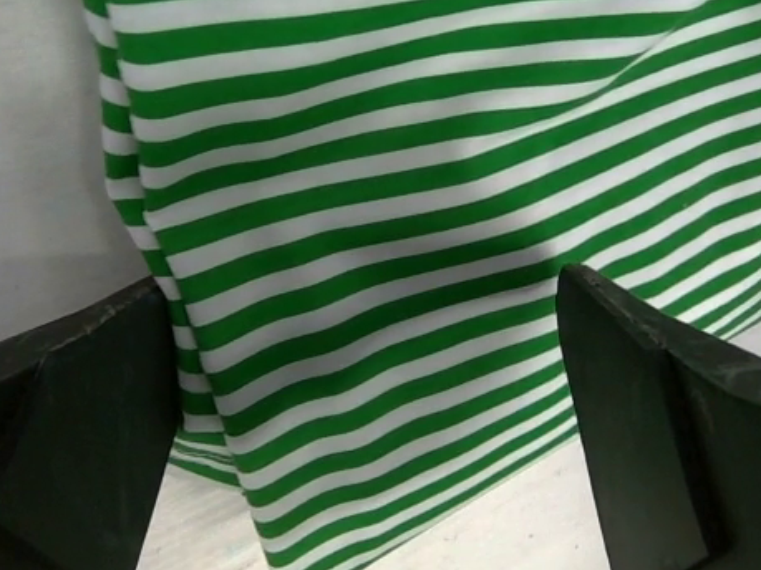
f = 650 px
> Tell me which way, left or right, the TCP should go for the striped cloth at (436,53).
right
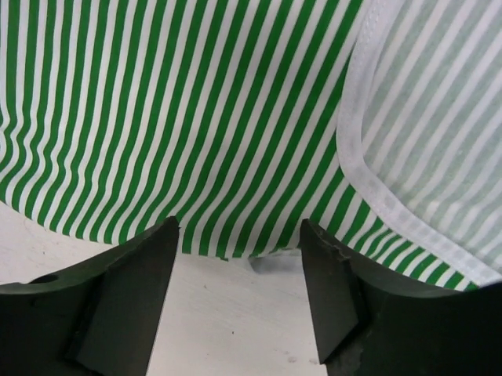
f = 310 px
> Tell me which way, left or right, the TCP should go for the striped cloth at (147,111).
left
